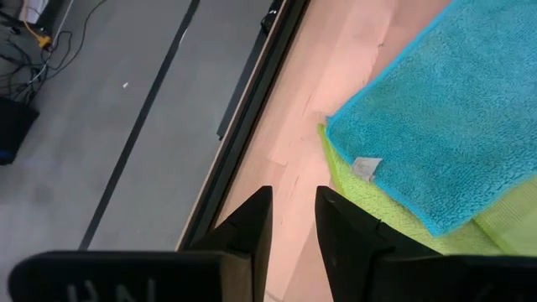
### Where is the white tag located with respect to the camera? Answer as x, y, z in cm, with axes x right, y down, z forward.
(8.5, 0.9, 24.2)

